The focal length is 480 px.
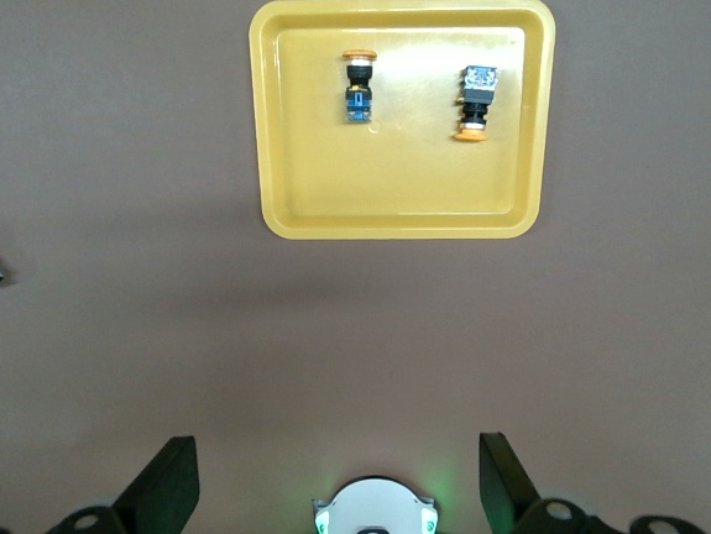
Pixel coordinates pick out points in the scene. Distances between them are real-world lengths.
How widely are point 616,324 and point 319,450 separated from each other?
454 mm

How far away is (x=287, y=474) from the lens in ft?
2.381

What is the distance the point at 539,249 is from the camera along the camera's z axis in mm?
600

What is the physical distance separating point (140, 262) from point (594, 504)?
75.0 centimetres

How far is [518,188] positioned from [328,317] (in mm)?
294

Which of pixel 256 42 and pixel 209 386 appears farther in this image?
pixel 209 386

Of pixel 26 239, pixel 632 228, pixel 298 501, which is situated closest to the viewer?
pixel 632 228

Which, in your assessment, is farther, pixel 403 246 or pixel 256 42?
pixel 403 246

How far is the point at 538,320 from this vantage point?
629 millimetres

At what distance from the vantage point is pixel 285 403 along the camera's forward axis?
68.9 centimetres

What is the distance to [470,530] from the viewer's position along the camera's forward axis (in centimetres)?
73.9

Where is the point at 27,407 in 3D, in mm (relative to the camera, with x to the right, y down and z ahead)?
(-487, 209, 718)

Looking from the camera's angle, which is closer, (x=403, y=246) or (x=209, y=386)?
(x=403, y=246)

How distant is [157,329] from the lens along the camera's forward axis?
66.7 cm

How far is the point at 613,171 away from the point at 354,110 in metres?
0.321

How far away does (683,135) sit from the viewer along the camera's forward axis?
54.9 cm

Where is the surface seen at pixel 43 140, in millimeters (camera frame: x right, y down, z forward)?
(-386, -157, 600)

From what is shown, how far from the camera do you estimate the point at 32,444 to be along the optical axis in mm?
738

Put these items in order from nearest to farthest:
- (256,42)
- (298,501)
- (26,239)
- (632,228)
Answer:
(256,42) < (632,228) < (26,239) < (298,501)

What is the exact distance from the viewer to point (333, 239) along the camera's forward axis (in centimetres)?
61.1

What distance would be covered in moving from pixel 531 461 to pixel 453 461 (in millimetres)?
115

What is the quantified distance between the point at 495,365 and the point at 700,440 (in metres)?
0.327

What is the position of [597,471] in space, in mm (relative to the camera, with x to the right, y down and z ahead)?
(360, 304, 693)
